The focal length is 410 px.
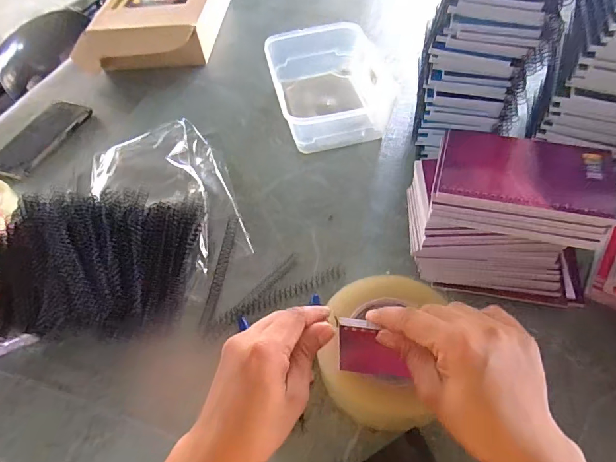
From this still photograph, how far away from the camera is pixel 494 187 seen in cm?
52.3

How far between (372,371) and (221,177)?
35.0cm

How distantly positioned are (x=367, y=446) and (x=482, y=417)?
16.3 centimetres

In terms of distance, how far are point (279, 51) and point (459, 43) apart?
357 millimetres

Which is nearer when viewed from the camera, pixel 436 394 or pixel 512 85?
pixel 436 394

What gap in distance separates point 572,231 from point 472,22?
0.723ft

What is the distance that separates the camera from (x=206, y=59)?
0.79m

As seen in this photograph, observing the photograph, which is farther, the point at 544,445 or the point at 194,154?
the point at 194,154

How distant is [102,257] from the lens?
42.4cm

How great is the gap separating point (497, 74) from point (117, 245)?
0.44 meters

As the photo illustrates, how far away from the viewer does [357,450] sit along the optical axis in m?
0.35

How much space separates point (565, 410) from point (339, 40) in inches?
24.09

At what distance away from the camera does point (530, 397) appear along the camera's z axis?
0.23m

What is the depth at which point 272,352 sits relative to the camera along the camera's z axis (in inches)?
9.55

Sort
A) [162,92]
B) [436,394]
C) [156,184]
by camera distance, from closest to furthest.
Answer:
[436,394]
[156,184]
[162,92]

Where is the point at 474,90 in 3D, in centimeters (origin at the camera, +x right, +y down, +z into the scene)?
(18.5, -15.7, 45.2)

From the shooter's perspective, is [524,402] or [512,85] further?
[512,85]

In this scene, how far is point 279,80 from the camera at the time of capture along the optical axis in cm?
71.4

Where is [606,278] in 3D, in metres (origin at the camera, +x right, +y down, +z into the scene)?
(0.292, 0.046, 0.399)

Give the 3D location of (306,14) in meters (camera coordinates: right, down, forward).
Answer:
(-0.004, -0.475, 0.894)

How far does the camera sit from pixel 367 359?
0.34 meters

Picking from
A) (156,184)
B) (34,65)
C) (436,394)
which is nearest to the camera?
(436,394)

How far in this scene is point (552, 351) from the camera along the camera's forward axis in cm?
39.3
